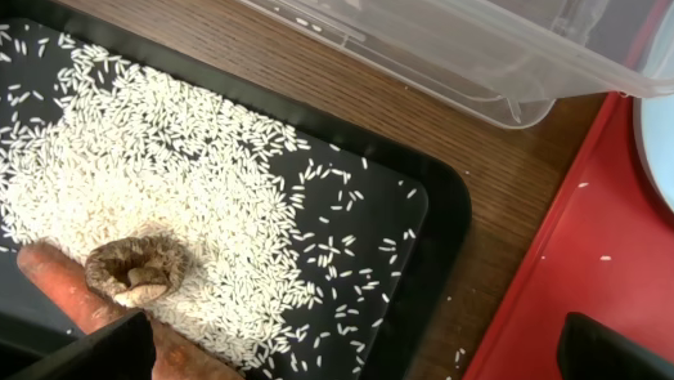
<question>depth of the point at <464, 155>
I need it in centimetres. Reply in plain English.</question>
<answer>The distance between the camera and the point at <464, 155> comes out to 23.3 centimetres.</answer>
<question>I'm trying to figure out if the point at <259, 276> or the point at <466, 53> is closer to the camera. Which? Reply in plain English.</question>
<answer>Of the point at <259, 276> and the point at <466, 53>, nearest the camera position is the point at <466, 53>.</answer>
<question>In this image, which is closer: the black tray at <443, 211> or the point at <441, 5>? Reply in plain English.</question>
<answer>The black tray at <443, 211> and the point at <441, 5> differ in depth, and the closer of them is the point at <441, 5>.</answer>
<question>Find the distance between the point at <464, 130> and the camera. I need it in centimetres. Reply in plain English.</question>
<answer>The point at <464, 130> appears at a camera distance of 23.2 centimetres.</answer>
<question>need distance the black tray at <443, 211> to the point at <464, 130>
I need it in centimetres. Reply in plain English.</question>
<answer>The distance of the black tray at <443, 211> from the point at <464, 130> is about 4.7 centimetres.</answer>
